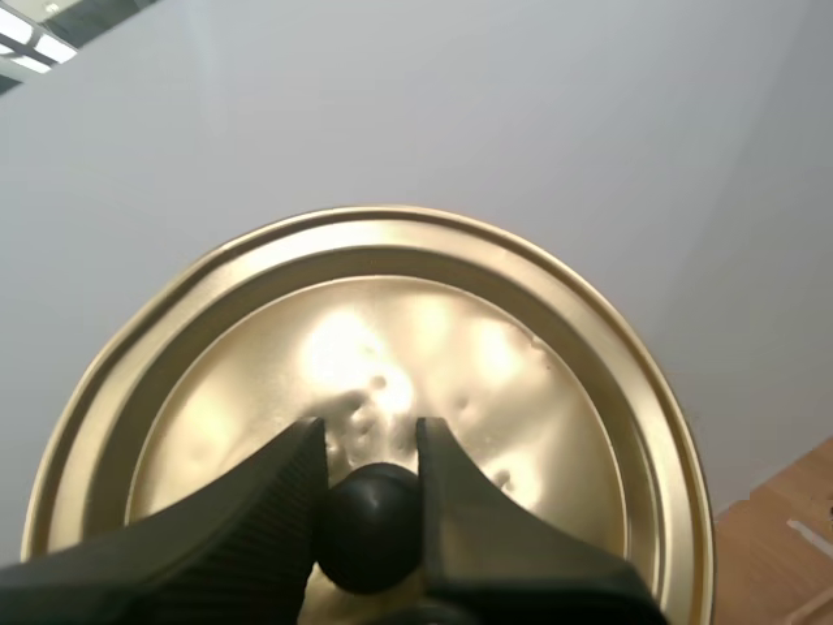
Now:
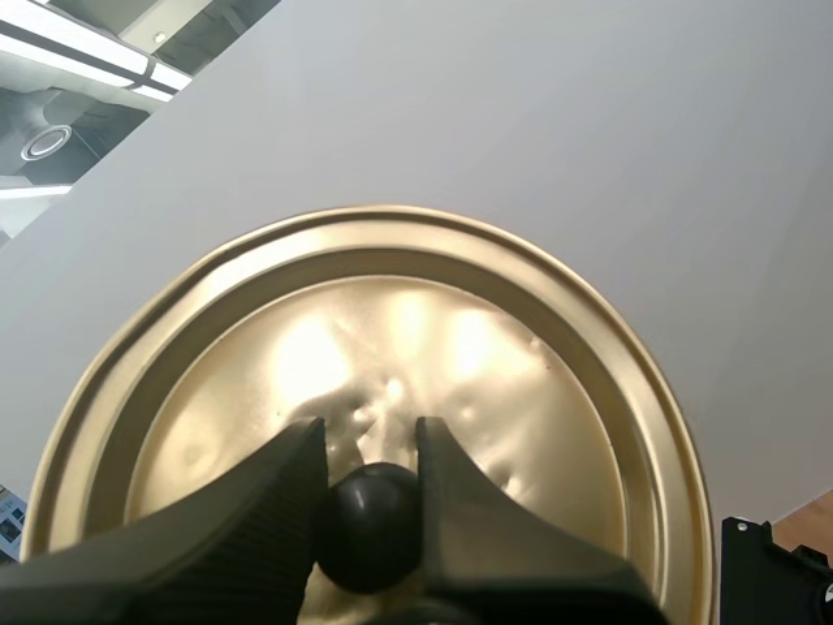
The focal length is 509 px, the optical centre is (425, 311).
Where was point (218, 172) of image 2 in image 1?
[89, 173]
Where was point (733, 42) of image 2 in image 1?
[636, 106]
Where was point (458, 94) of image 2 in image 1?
[372, 120]
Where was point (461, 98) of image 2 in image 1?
[374, 125]
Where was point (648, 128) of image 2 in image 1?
[557, 177]
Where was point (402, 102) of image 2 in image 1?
[311, 121]
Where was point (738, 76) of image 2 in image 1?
[639, 138]
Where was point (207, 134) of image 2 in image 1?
[78, 128]
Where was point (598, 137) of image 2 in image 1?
[509, 180]
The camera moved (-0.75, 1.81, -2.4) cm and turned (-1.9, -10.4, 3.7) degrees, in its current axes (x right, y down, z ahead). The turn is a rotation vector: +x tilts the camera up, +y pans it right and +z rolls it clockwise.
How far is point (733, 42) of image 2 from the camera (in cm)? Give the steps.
In image 1: (636, 106)
Lens distortion: small
Corrected for the turn = (636, 106) rotated by (1.9, 10.4, -3.7) degrees = (742, 47)
Disparity in x = 742 - 733 = 9 px, too small to triangulate
Estimated depth ≈ 45.3 cm
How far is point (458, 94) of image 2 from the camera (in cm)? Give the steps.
In image 1: (372, 120)
Lens distortion: small
Corrected for the turn = (372, 120) rotated by (1.9, 10.4, -3.7) degrees = (452, 102)
Disparity in y = 102 - 94 = 8 px, too small to triangulate
Estimated depth ≈ 44.8 cm
